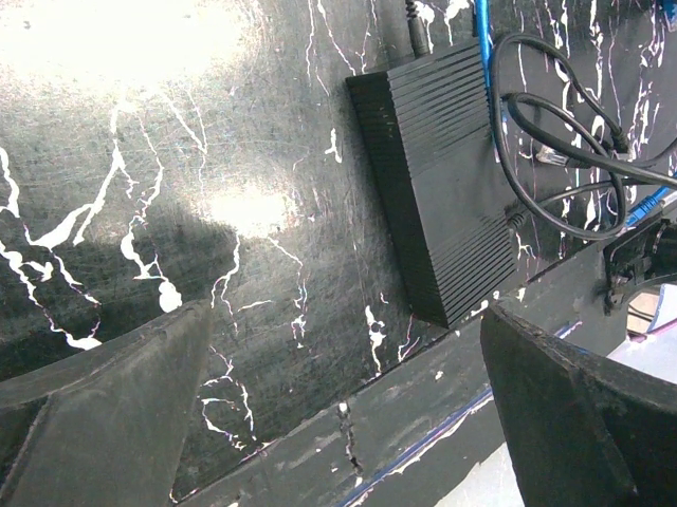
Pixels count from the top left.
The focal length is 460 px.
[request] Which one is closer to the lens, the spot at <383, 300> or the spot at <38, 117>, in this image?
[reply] The spot at <38, 117>
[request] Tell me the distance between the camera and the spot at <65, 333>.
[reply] Around 6.5 in
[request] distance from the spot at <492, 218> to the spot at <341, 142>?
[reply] Around 4.0 in
